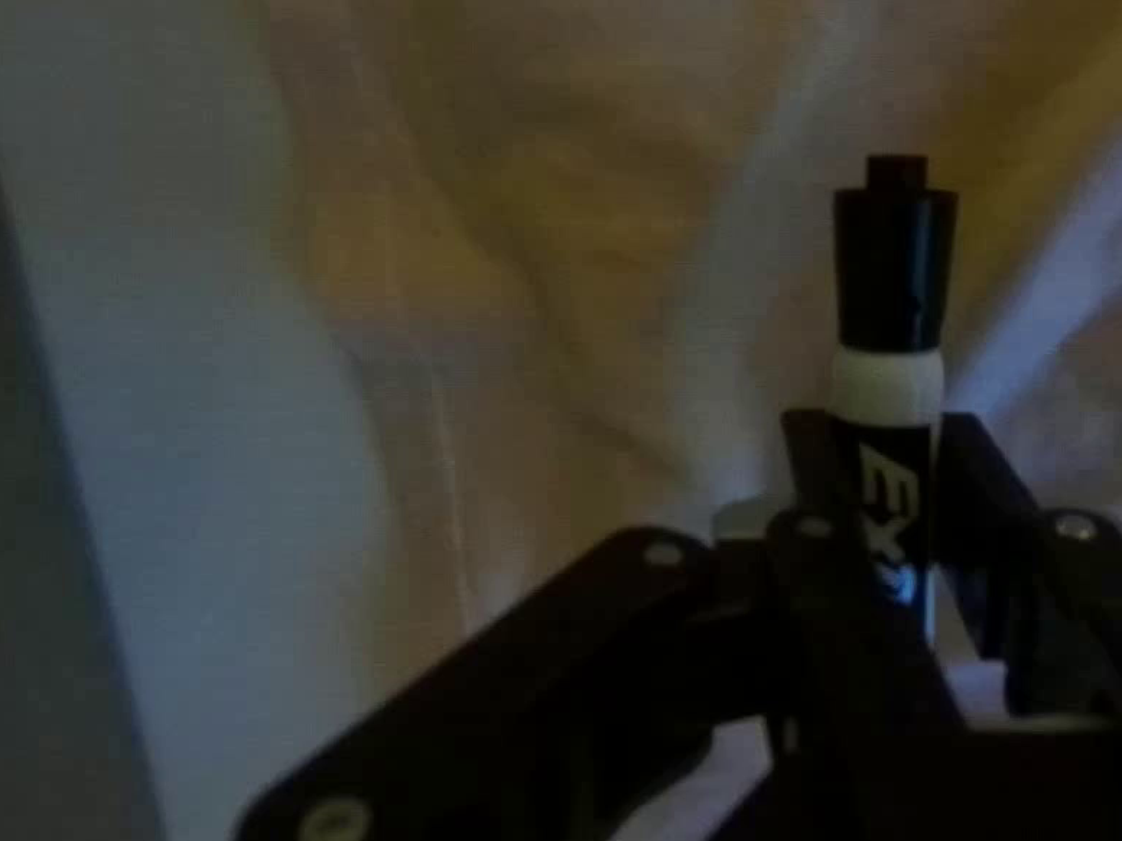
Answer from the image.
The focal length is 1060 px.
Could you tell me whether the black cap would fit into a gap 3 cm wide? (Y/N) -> Y.
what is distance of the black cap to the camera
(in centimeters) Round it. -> 14 cm.
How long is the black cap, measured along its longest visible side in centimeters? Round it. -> 3 cm.
